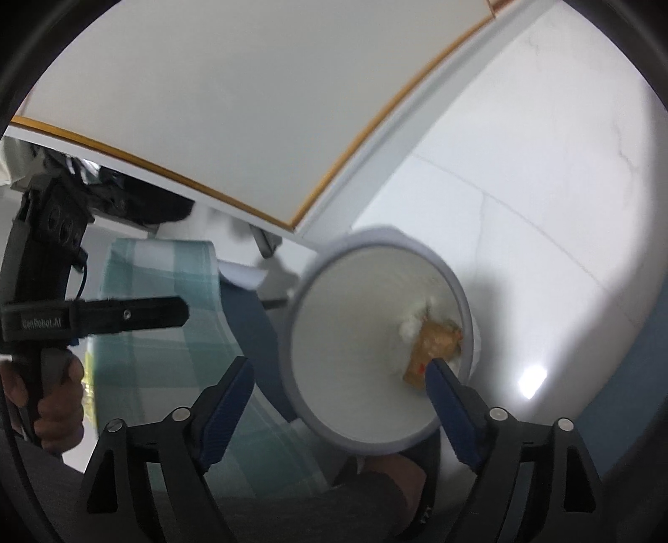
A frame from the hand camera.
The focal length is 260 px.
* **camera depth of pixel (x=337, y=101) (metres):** 0.360
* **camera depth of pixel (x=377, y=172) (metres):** 0.495
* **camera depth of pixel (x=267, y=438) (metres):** 0.239
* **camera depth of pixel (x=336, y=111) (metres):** 0.373
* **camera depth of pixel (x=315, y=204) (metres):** 0.471
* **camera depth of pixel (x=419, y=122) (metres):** 0.458
